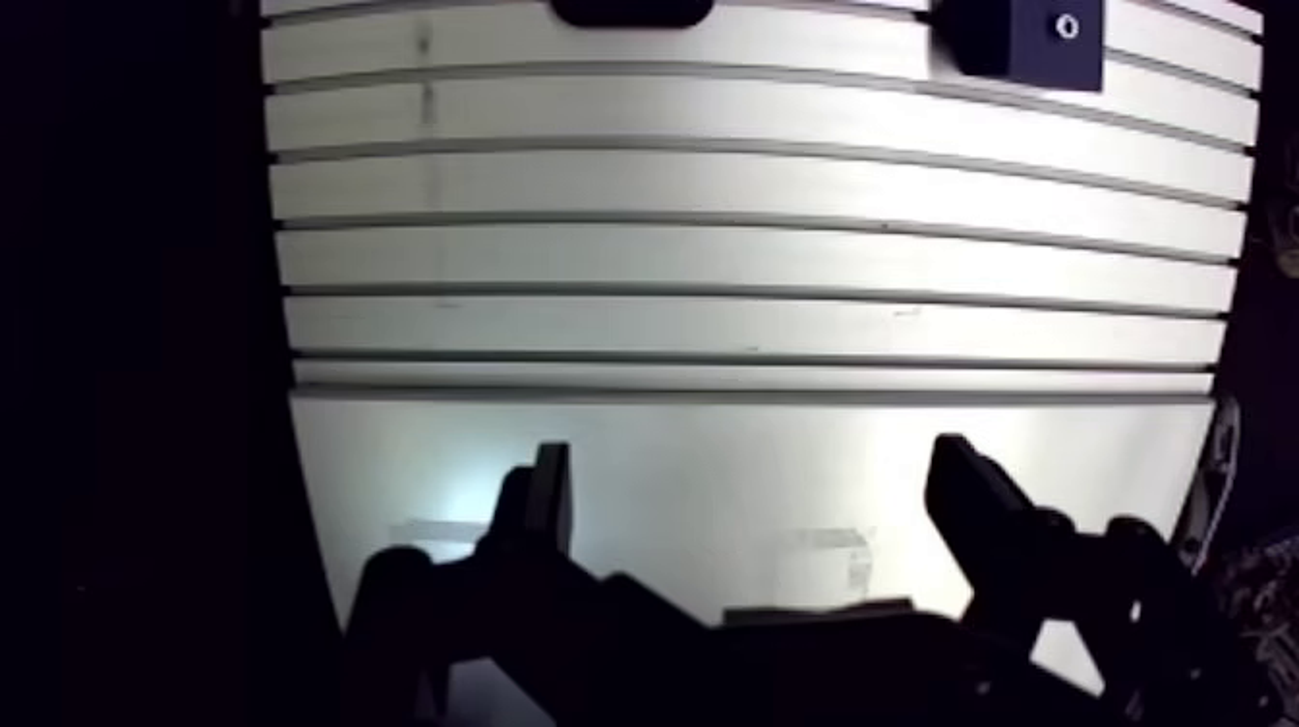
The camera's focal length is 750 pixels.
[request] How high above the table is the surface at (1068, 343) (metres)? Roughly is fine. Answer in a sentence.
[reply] It's 0.00 m up.
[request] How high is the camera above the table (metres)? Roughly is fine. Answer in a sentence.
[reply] The camera is at 0.49 m.
